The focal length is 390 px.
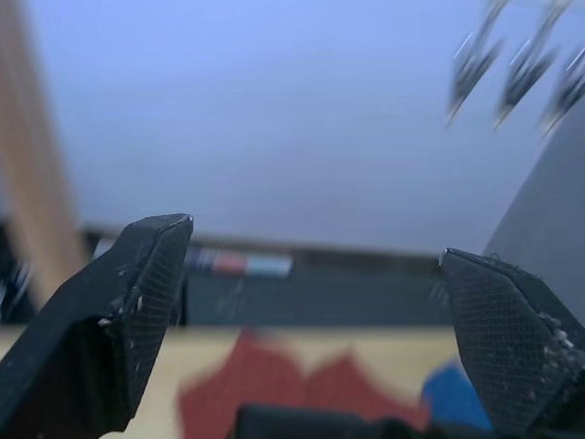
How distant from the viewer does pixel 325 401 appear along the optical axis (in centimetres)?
30.4

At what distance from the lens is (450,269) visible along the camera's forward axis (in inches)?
4.10

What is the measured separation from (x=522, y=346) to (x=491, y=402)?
0.052 ft

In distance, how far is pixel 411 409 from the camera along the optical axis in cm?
30.2

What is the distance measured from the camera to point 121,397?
0.222 feet

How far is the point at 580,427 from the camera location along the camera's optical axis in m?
0.063

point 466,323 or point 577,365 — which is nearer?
point 577,365

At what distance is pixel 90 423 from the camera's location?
0.212 ft

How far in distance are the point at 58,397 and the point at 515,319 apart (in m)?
0.081

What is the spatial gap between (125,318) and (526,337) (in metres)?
0.070

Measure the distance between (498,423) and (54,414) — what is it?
0.080 metres

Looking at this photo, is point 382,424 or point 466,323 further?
point 466,323

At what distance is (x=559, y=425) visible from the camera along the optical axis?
0.063 meters

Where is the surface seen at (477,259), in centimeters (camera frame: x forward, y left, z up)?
(9.4, -4.5, -1.0)

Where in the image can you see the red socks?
(274, 401)

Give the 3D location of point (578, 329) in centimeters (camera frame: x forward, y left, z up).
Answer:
(6.6, -5.0, -1.9)

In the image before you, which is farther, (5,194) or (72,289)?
(5,194)

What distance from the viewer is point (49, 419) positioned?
2.37 inches
